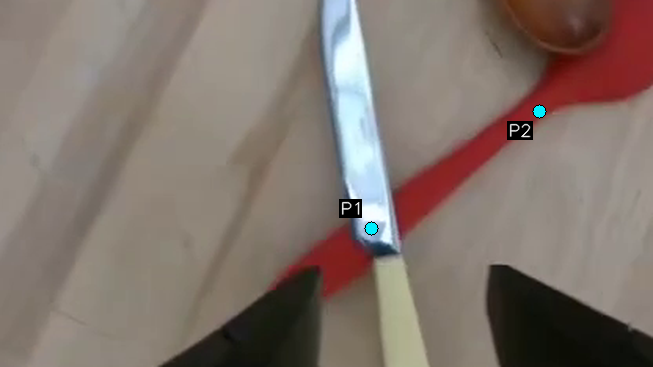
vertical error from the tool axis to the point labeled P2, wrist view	up 2.1cm
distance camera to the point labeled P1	17.5cm
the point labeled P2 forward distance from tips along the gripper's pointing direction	9.1cm
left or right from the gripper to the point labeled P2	right
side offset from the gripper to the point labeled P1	left 0.5cm
